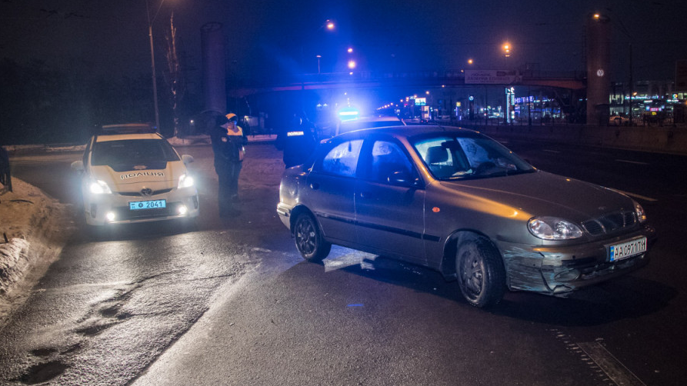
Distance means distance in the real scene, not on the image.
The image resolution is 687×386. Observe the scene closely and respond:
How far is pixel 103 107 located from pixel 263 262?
72799 mm

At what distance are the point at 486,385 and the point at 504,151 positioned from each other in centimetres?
360

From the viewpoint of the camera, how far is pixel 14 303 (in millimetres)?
5940

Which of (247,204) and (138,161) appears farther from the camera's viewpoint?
(247,204)

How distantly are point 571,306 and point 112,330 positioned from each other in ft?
13.3

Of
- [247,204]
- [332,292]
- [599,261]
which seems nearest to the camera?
[599,261]

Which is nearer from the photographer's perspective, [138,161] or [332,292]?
[332,292]

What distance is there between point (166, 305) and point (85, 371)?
1.51 m

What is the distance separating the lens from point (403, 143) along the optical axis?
6.02 meters

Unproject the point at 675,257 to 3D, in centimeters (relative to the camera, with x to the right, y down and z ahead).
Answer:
(385, 75, 653)

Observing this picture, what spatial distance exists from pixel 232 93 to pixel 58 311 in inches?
2666

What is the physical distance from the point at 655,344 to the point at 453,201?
199 cm

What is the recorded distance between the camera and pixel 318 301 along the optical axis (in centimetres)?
557

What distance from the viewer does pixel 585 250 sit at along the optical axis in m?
4.59

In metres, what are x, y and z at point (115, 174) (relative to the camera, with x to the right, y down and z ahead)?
(-3.82, -0.31, 9.58)

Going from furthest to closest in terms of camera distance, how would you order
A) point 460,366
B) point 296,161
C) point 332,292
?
1. point 296,161
2. point 332,292
3. point 460,366

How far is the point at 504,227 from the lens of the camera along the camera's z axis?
4797 millimetres

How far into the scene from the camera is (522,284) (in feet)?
15.6

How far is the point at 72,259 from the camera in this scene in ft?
26.0

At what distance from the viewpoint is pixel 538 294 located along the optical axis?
5488 millimetres

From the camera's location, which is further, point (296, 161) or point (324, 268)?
point (296, 161)

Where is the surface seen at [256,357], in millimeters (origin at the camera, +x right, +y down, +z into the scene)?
(-641, 1217, 4192)

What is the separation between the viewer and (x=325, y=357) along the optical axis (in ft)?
13.6
